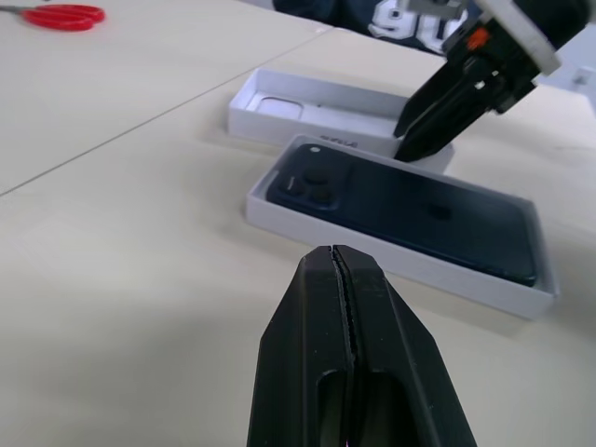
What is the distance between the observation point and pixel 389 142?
0.920ft

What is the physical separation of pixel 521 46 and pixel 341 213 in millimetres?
149

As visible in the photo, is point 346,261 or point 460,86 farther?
point 460,86

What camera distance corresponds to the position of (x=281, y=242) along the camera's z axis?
217 millimetres

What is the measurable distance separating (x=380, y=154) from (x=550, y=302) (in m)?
0.15

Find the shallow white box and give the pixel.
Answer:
(400, 265)

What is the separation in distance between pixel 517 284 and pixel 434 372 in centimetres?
16.0

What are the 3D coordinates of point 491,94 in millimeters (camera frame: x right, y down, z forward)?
(126, -85, 237)

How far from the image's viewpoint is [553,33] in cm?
21.1

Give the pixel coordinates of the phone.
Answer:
(410,209)

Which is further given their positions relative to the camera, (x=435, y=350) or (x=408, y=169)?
(x=408, y=169)

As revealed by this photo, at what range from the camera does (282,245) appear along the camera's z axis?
21.5 cm

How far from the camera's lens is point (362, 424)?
61 mm

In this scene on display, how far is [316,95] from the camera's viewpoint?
1.156 feet

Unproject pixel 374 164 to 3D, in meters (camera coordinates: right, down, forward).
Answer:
(0.053, -0.042, 0.253)

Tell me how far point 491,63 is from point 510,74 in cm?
1.4

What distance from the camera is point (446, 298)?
204mm

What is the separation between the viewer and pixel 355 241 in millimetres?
202
